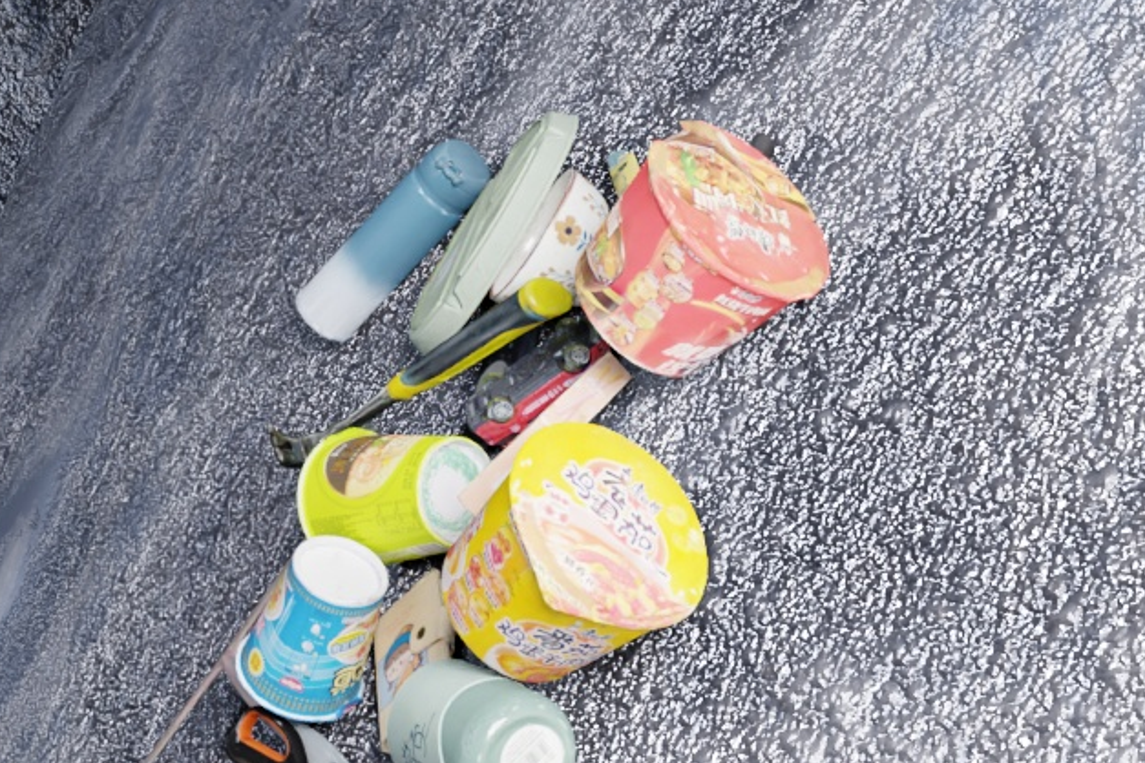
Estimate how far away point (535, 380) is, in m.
1.185
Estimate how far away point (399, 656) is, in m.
1.178
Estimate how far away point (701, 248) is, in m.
0.998
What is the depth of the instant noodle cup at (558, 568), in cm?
100.3
